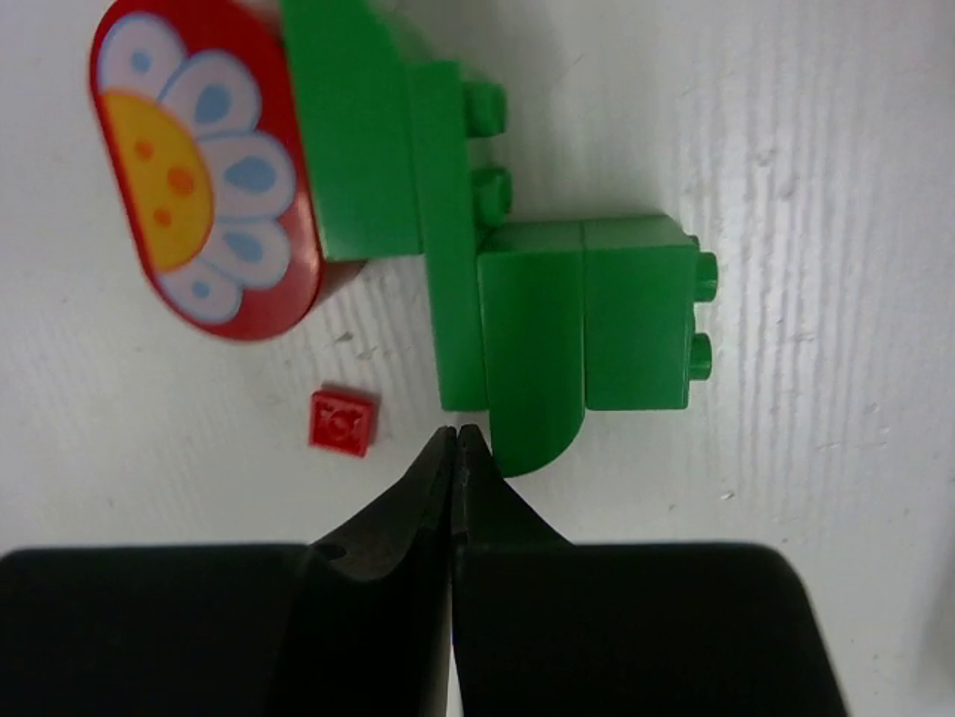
gripper aperture needed for the tiny red tile located at x=343, y=420? The tiny red tile located at x=343, y=420 is roughly 0.7 in across.
